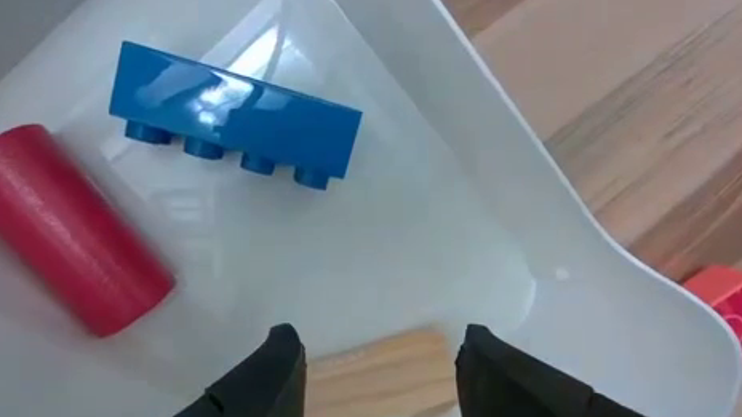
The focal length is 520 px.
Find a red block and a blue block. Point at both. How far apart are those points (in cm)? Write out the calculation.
Red block: pixel (18, 181), depth ≈ 13.8 cm
Blue block: pixel (183, 98), depth ≈ 13.4 cm
Gap in the image plane ≈ 5.0 cm
Depth gap = 13.8 - 13.4 = 0.4 cm
Distance = √(gap in the image plane² + depth gap²) = √(5.0² + 0.4²) = 5.0 cm
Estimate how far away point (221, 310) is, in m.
0.180
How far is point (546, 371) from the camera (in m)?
0.082
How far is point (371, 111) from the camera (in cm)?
17.3
